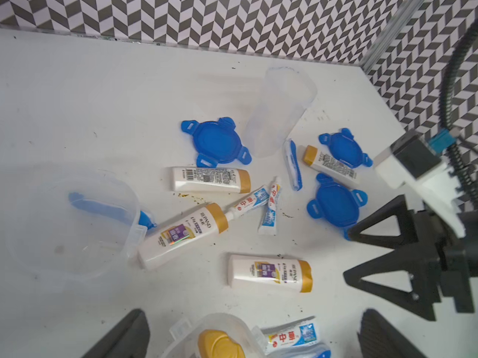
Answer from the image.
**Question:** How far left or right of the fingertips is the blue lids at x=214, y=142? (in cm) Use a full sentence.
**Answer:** To line the gripper up with the blue lids at x=214, y=142, it needs to move 4.6 cm left.

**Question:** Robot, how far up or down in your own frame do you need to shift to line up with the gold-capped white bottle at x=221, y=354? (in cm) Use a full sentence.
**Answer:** The gripper's vertical error to the gold-capped white bottle at x=221, y=354, expressed in its own frame, is 11.0 cm down.

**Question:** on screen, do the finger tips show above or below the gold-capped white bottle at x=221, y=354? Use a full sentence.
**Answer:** In the frame, the finger tips are above the gold-capped white bottle at x=221, y=354.

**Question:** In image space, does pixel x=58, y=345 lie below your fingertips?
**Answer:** Yes.

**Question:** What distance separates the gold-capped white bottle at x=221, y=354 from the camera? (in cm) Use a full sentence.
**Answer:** The distance between the lens and the gold-capped white bottle at x=221, y=354 is 18.8 cm.

